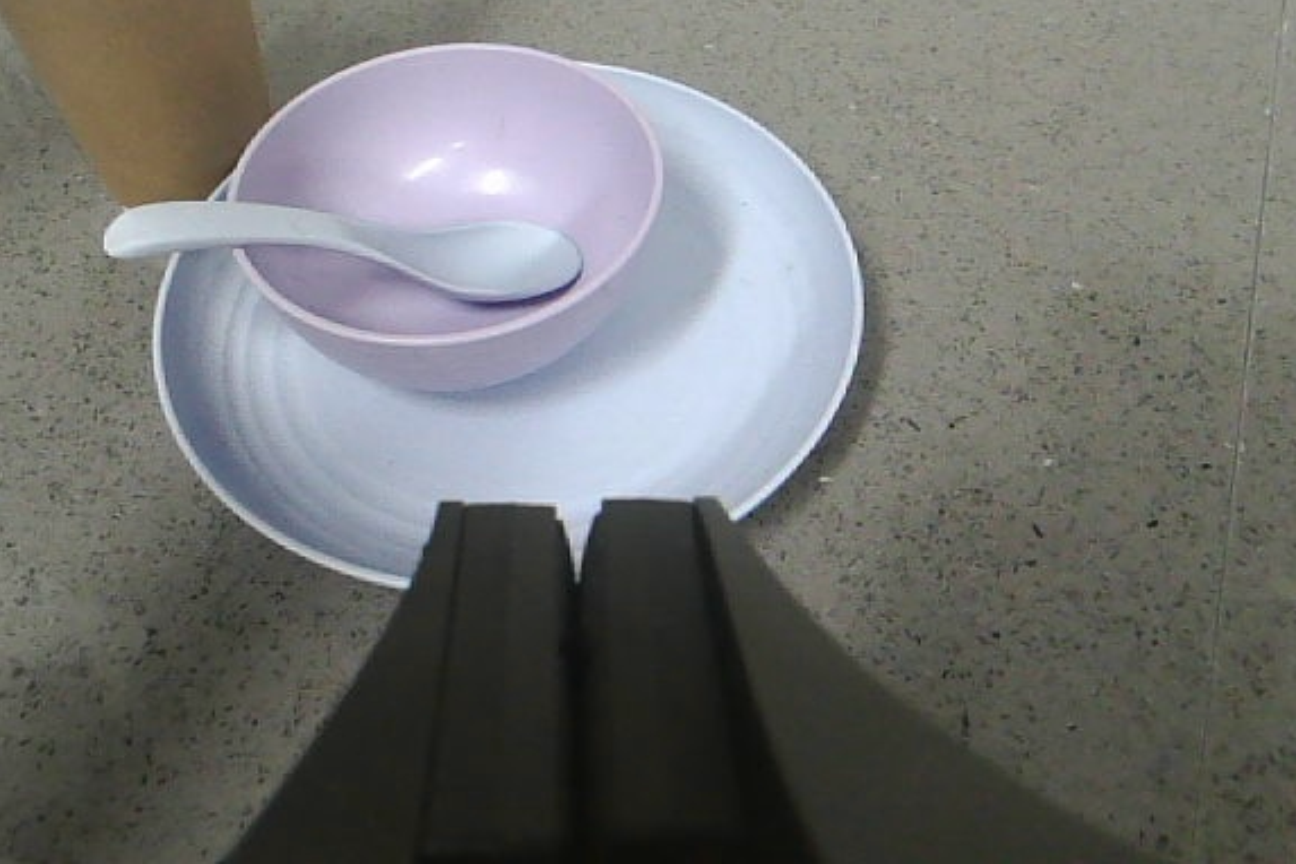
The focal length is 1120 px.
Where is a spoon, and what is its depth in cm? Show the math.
Position in the image: (503, 258)
Edge pixels: (105, 233), (581, 268)
Apparent size = √((581 - 105)² + (268 - 233)²) = 477 px
Actual size ≈ 14.9 cm
Depth = focal length × actual size / apparent size = 1120 × 14.9 / 477 = 35.0 cm
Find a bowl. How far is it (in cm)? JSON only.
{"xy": [473, 130], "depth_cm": 40.1}
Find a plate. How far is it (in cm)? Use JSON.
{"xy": [704, 390], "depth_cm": 35.5}
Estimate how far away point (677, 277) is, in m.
0.385
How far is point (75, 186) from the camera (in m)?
0.439
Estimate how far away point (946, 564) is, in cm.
31.8
